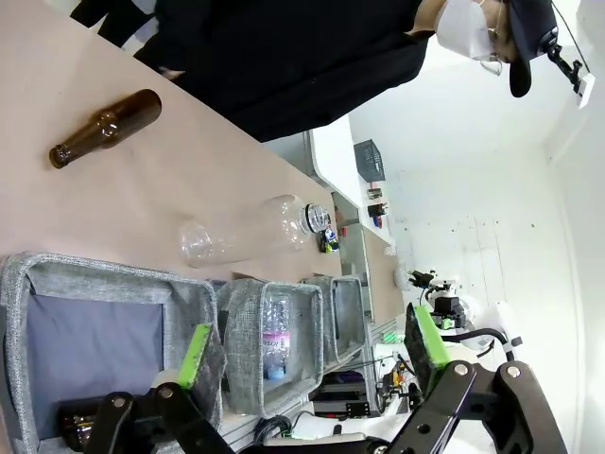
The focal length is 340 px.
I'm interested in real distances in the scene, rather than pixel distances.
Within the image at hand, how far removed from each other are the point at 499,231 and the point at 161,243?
11.051 ft

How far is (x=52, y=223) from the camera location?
318mm

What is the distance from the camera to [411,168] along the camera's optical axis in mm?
3539

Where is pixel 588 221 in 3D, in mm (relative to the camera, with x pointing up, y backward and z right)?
(96, -2302, 2557)

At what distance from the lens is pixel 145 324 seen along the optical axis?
412mm

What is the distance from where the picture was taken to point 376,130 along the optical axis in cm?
286.6

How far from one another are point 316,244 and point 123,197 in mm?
673

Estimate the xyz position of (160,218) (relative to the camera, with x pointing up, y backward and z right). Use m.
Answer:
(0.022, -0.485, -0.215)

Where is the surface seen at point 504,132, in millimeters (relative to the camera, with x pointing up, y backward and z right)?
(920, -2694, 1858)

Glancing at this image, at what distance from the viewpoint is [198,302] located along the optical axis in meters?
0.454

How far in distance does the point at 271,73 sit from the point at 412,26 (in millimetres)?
284

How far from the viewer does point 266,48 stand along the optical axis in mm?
533

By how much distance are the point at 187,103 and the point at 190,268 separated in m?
0.302

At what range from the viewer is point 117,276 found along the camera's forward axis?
37.1cm

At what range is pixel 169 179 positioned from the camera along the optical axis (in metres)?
0.515

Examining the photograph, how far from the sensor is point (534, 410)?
0.211ft

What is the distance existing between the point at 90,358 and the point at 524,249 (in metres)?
3.558

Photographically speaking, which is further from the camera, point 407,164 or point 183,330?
point 407,164

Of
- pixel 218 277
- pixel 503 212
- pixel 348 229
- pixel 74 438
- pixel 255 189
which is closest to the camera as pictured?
pixel 74 438

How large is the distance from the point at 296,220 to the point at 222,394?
30.3cm

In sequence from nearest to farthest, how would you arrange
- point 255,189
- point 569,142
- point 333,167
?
1. point 255,189
2. point 333,167
3. point 569,142

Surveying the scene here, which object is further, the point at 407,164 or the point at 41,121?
the point at 407,164
